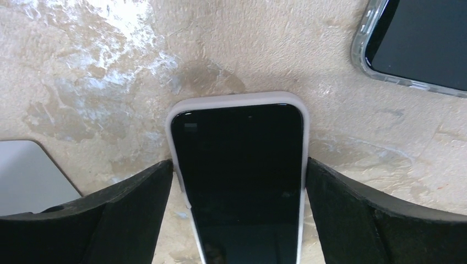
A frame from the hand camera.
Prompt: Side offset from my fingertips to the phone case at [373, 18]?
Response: right by 6 cm

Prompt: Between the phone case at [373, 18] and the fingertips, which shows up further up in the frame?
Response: the phone case at [373, 18]

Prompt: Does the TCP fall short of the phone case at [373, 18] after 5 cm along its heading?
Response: no

